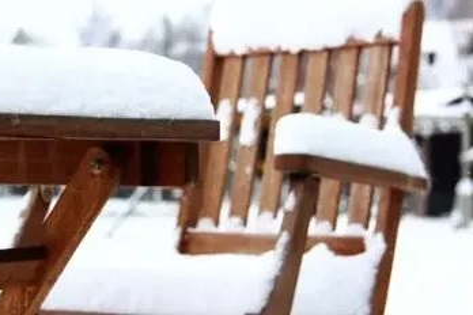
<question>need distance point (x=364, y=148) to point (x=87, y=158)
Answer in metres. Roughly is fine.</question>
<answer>~0.9 m</answer>
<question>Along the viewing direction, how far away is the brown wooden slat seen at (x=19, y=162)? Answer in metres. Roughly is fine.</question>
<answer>~2.7 m</answer>
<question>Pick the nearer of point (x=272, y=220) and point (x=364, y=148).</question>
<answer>point (x=364, y=148)</answer>
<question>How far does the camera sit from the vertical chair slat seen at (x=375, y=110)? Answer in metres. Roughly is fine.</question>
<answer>~3.9 m</answer>
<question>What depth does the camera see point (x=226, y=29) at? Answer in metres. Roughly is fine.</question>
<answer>~4.2 m</answer>
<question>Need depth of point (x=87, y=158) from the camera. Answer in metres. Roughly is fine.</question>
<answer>~2.6 m</answer>
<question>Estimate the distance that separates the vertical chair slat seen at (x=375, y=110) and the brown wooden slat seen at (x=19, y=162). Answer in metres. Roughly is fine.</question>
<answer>~1.5 m</answer>
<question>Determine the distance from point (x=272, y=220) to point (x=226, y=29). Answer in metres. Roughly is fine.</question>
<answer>~0.5 m</answer>
